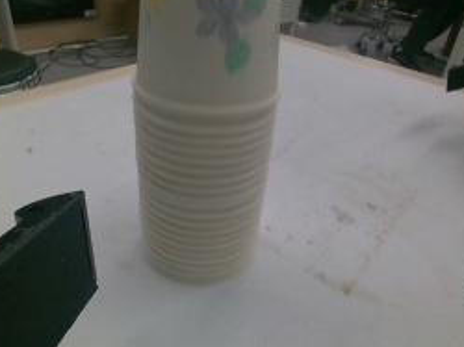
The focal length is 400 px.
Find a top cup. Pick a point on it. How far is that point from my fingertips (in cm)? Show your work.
Where the fingertips would meet: pixel (281, 228), depth ≈ 11.4 cm
Top cup: pixel (210, 19), depth ≈ 15.6 cm
Forward = object depth - fingertip depth = 15.6 - 11.4 = 4.2 cm
Right of the fingertips ≈ -2.4 cm
Down from the fingertips ≈ -7.9 cm
Straight-line distance = sqrt(forward^2 + right^2 + down^2) = sqrt(4.2^2 + (-2.4)^2 + (-7.9)^2) = 9.3 cm
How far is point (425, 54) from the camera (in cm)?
292.9
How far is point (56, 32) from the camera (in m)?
2.334
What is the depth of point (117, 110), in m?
0.415
